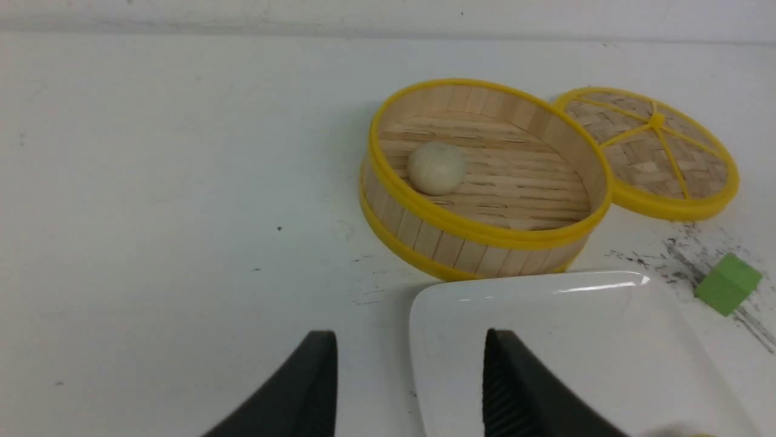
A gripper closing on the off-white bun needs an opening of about 5.1 cm.
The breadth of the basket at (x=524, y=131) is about 22.6 cm.
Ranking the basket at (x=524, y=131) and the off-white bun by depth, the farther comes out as the basket.
